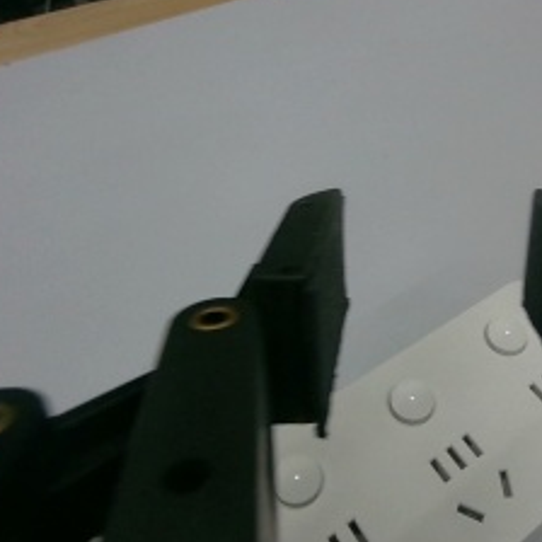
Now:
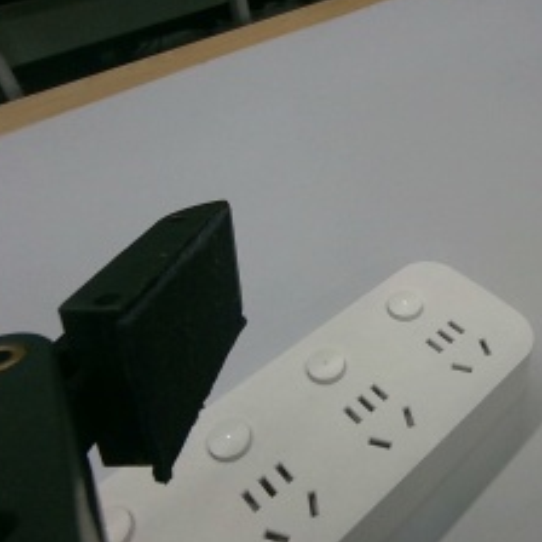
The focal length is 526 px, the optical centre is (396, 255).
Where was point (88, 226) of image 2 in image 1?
[148, 170]
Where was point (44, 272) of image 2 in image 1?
[100, 219]
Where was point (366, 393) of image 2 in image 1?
[457, 444]
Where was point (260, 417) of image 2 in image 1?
[333, 455]
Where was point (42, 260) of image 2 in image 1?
[98, 204]
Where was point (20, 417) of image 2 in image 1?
on the gripper
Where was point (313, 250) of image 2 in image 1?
[393, 234]
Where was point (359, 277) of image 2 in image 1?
[443, 275]
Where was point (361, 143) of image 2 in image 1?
[453, 109]
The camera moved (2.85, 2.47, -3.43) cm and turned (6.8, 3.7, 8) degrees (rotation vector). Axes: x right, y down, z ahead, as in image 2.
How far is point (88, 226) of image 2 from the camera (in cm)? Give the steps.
In image 1: (148, 170)
Lens distortion: small
With the camera's turn undone = (148, 170) rotated by (-6.8, -3.7, -8) degrees = (102, 270)
Disparity in y = 270 - 226 = 44 px
Pixels from centre = 270 - 255 = 15 px
Depth = (focal length * move down - pixels from centre * move ahead) / disparity = (526 * 2.47 - 15 * (-3.43)) / 44 = (1299.22 - (-51.45)) / 44 = 1350.67 / 44 = 30.7 cm
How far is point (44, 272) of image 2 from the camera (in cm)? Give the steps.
In image 1: (100, 219)
Lens distortion: small
With the camera's turn undone = (100, 219) rotated by (-6.8, -3.7, -8) degrees = (55, 327)
Disparity in y = 327 - 272 = 55 px
Pixels from centre = 327 - 255 = 72 px
Depth = (focal length * move down - pixels from centre * move ahead) / disparity = (526 * 2.47 - 72 * (-3.43)) / 55 = (1299.22 - (-246.96)) / 55 = 1546.18 / 55 = 28.1 cm
